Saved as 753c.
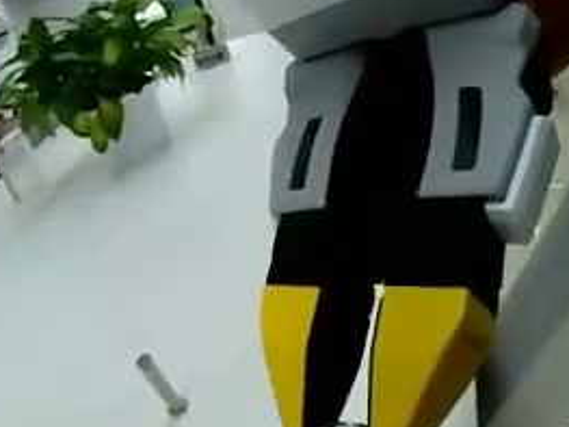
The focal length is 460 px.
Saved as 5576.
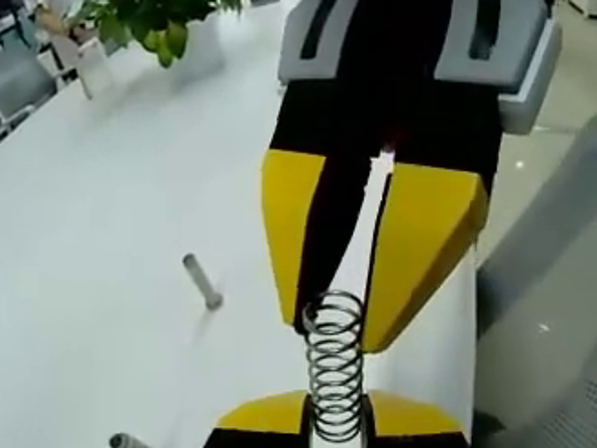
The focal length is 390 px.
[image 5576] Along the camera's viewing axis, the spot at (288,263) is 10.1 cm out.
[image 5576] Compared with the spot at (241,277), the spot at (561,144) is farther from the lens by 125.1 cm.
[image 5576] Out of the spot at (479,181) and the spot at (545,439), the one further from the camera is the spot at (545,439).
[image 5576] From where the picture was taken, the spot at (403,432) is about 7.9 cm away.
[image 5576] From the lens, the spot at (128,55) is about 115.3 cm away.
